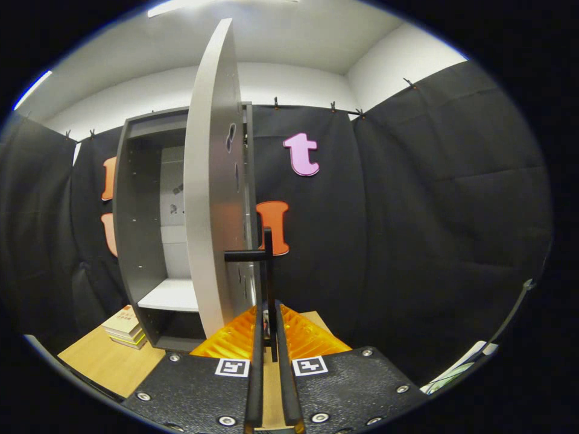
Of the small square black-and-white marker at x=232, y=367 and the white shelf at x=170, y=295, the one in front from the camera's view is the small square black-and-white marker.
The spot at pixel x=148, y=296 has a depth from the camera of 17 inches.
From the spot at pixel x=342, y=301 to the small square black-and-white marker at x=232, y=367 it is 46 inches.
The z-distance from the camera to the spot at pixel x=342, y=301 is 41 inches.
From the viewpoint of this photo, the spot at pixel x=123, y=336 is 14 inches away.
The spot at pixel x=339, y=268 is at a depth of 41 inches.
